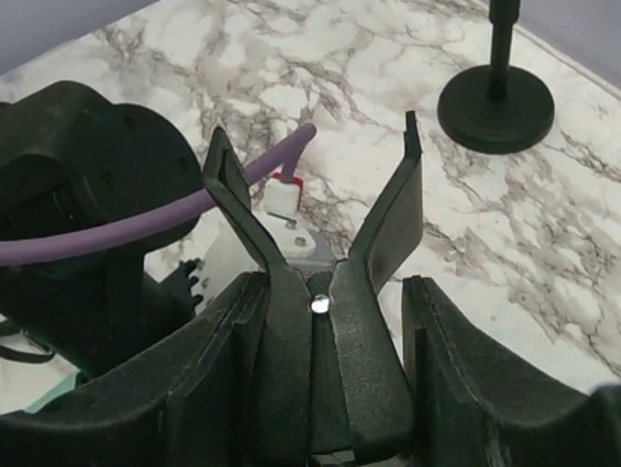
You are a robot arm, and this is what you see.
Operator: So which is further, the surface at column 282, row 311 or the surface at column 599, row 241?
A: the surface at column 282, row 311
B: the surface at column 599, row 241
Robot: B: the surface at column 599, row 241
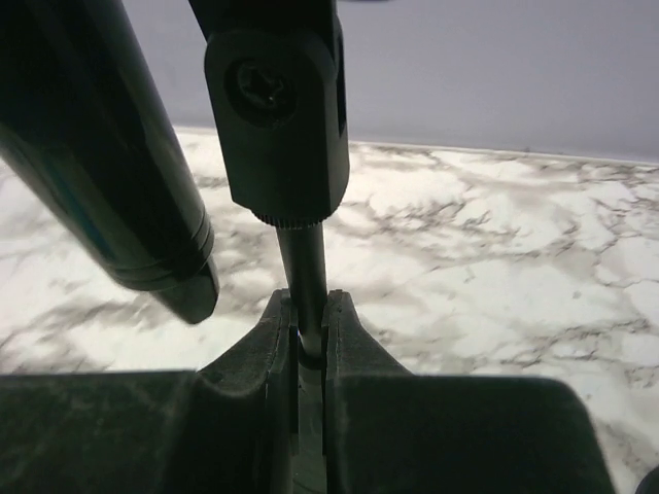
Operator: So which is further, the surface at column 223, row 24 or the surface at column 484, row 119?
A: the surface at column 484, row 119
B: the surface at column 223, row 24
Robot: A: the surface at column 484, row 119
